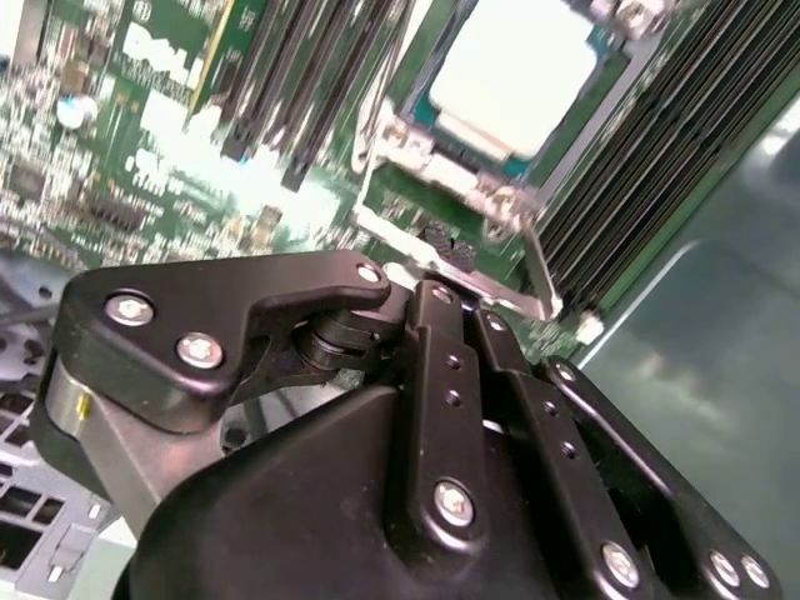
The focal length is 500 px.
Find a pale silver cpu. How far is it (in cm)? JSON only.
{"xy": [513, 76], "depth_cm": 15.7}
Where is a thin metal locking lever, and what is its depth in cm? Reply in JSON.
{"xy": [541, 268], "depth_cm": 18.8}
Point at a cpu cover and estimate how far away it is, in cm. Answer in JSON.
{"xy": [420, 149], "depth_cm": 17.0}
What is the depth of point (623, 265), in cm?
19.6
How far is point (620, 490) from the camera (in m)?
0.100
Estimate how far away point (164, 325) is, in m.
0.071
